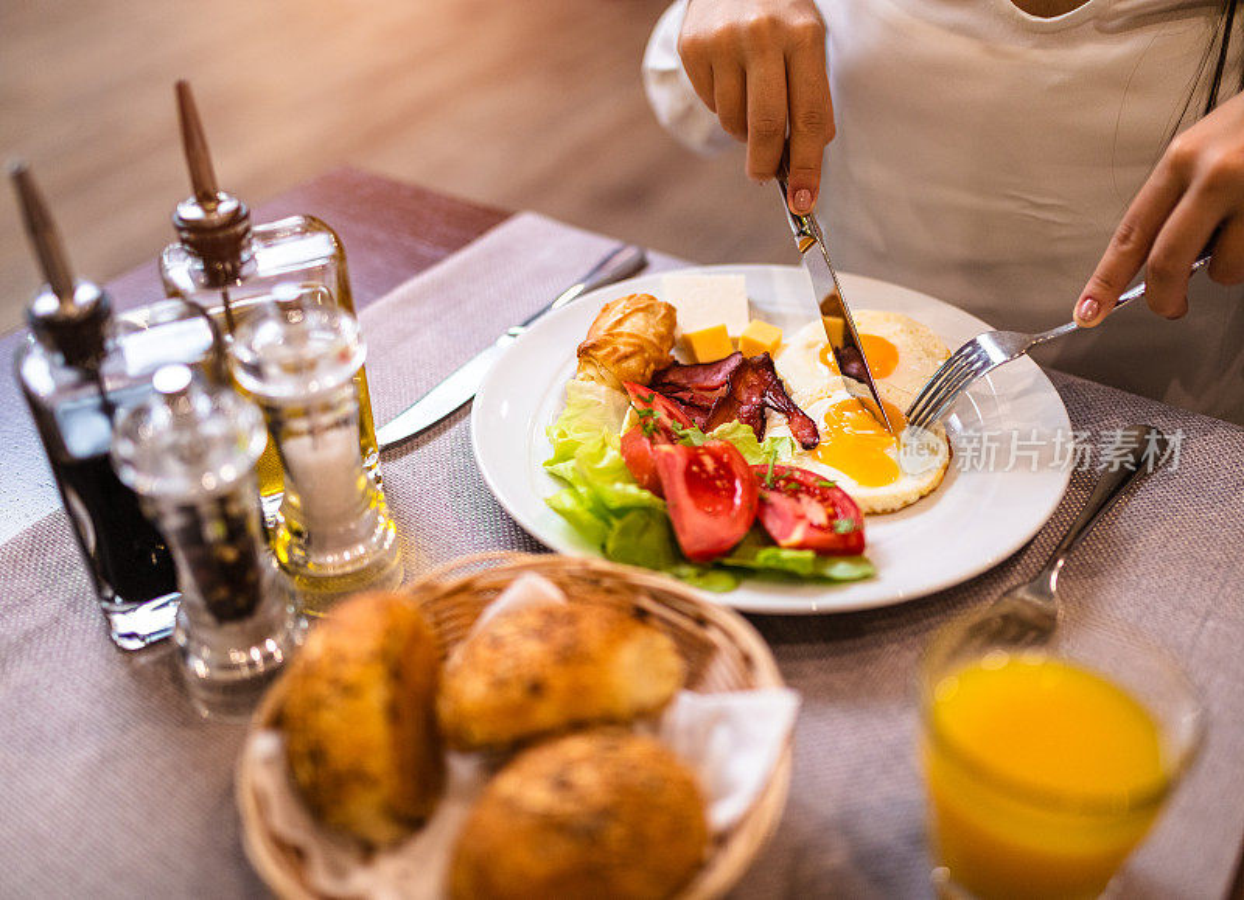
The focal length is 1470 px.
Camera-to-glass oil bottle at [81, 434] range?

56.5 centimetres.

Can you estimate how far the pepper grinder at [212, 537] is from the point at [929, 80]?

50.5 centimetres.

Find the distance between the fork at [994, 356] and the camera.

70.6 centimetres.

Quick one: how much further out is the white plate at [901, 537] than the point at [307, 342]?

8.9 centimetres.

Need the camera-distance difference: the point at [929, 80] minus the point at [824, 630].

21.9 centimetres.

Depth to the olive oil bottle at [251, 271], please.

61.0 centimetres.

